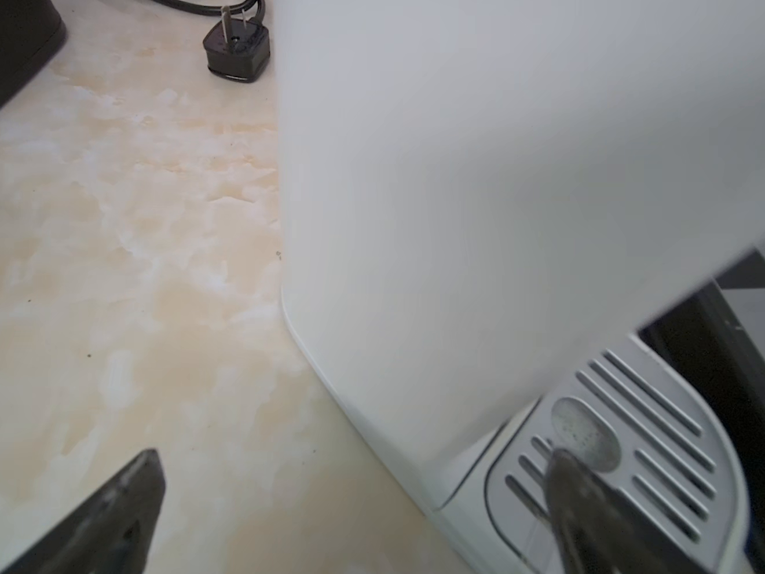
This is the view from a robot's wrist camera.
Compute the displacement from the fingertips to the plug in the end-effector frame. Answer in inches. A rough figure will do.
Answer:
3 inches to the left, 4 inches up and 10 inches forward.
